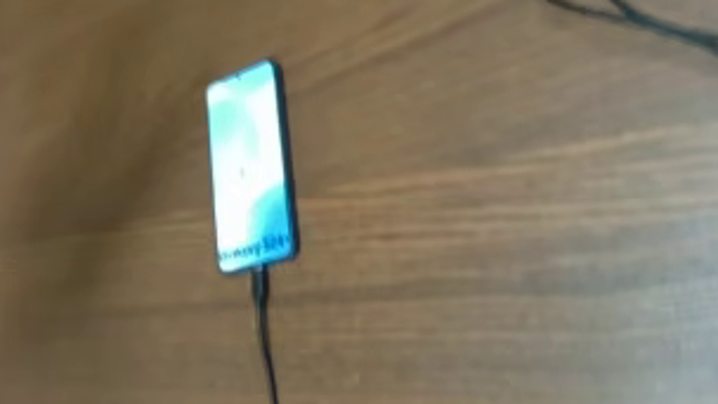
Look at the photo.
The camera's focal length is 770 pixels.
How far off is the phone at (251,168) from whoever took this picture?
592 millimetres
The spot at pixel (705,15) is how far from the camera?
435 millimetres
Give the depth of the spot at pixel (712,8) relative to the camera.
434 millimetres
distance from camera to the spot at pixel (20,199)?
768 millimetres
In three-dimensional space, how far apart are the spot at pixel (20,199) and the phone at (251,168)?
314 millimetres
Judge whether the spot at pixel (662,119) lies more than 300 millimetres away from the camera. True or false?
True
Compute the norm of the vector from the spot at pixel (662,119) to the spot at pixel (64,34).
591 millimetres
